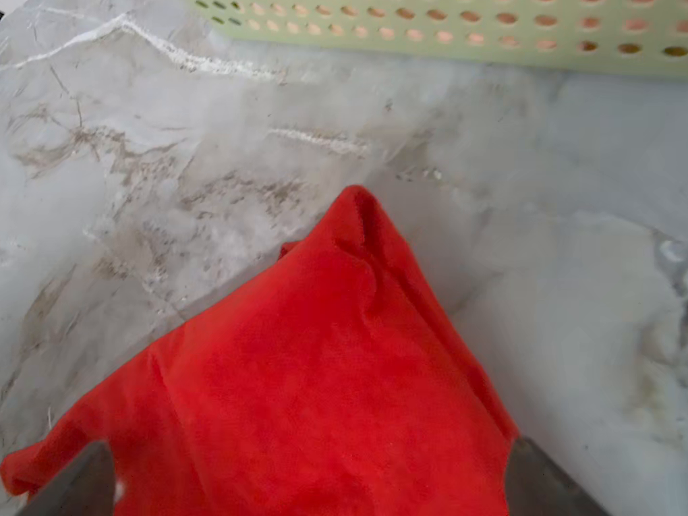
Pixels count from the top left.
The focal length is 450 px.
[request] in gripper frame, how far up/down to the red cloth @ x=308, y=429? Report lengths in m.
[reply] 0.07 meters down
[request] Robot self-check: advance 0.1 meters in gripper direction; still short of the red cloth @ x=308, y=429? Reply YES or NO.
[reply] NO
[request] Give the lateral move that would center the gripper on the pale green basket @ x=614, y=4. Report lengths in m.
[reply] 0.11 meters to the right
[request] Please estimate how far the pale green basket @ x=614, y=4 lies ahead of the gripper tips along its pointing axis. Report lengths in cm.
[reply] approximately 10 centimeters
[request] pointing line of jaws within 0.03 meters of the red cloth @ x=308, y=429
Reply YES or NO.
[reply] NO
